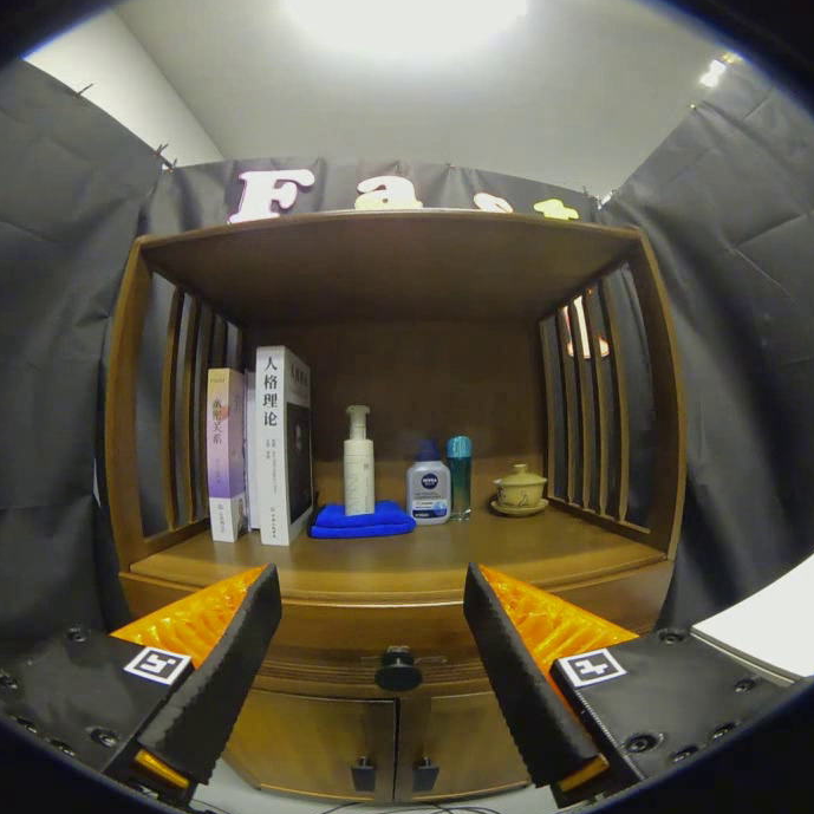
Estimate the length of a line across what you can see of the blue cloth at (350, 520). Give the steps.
Actual span ≈ 12.2 cm
Endpoints: (314, 523), (410, 516)
Apparent span = √((410 − 314)² + (523 − 516)²) = 96 px
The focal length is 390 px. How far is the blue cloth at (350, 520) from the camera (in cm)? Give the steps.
Depth = focal length × actual span / apparent span = 390 × 12.2 / 96 = 49.6 cm
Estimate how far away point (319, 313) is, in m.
0.602
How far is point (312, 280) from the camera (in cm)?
47.2
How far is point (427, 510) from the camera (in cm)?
51.3
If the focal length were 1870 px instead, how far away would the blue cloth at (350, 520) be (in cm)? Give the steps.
Depth = focal length × actual span / apparent span = 1870 × 12.2 / 96 = 237.6 cm
